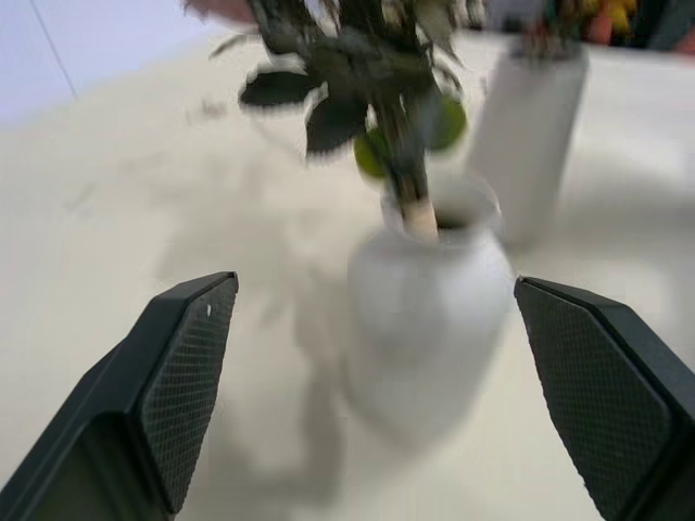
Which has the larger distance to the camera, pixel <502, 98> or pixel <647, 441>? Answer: pixel <502, 98>
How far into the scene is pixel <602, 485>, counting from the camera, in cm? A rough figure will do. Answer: 7
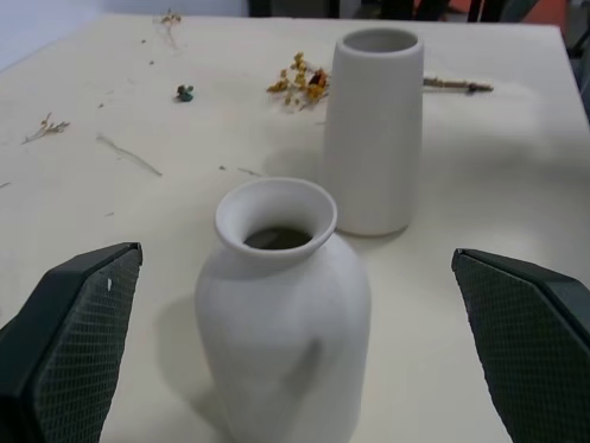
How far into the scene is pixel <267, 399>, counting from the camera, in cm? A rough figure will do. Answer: 18
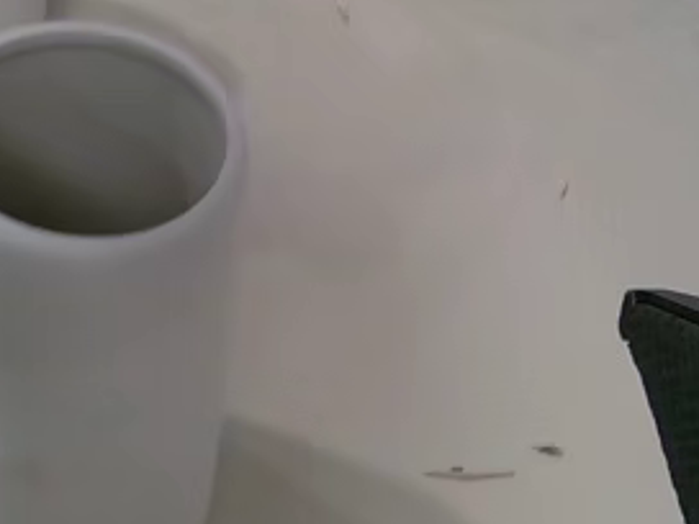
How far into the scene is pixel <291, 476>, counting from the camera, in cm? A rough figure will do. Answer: 25
